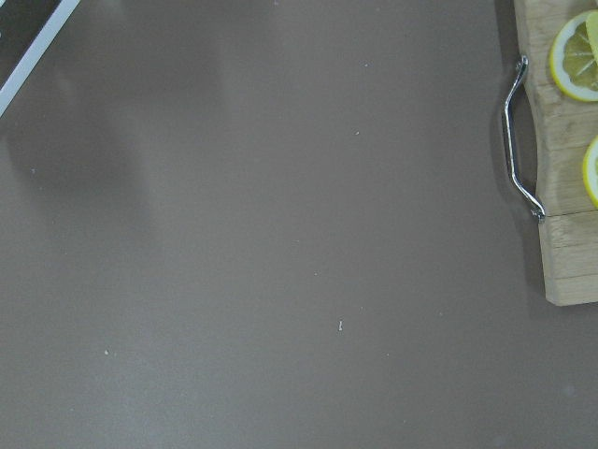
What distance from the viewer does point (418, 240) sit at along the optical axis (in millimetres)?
324

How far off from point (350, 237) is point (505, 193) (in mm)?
117

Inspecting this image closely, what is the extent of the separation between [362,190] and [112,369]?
0.24m

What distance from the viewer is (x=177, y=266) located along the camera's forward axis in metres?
0.34

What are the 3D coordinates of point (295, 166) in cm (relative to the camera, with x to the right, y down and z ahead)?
(-0.3, -4.5, 32.4)

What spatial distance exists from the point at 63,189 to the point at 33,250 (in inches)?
2.17

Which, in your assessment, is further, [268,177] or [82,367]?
[82,367]

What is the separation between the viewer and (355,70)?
315 mm

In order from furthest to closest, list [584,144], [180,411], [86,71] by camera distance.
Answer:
1. [180,411]
2. [86,71]
3. [584,144]

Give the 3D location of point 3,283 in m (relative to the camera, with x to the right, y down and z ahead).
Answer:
(-0.238, 0.046, 0.347)

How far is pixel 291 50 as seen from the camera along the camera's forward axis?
31.6cm

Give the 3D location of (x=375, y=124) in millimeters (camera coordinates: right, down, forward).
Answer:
(55, -75, 318)

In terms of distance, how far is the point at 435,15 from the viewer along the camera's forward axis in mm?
307

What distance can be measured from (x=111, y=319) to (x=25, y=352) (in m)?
0.08

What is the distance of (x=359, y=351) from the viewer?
33.6 centimetres

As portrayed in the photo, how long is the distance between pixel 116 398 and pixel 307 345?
16.2 centimetres

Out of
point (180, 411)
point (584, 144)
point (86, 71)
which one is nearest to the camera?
point (584, 144)

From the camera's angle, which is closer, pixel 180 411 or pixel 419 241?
pixel 419 241

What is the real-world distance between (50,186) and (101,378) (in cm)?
15.8

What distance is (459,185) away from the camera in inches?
12.53

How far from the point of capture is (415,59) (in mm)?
311

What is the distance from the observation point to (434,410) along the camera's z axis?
0.34 meters
